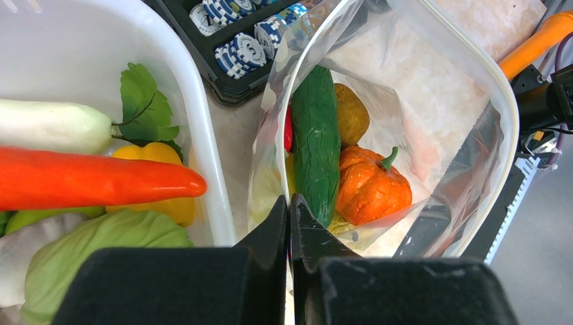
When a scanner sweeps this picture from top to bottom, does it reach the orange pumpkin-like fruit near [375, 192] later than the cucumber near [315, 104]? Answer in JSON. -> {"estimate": "yes"}
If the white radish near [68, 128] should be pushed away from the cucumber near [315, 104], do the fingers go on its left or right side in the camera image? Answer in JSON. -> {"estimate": "right"}
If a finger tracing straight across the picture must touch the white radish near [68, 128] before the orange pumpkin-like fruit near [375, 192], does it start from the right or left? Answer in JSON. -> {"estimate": "left"}
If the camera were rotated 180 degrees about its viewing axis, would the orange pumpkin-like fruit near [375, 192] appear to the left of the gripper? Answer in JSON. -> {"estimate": "yes"}
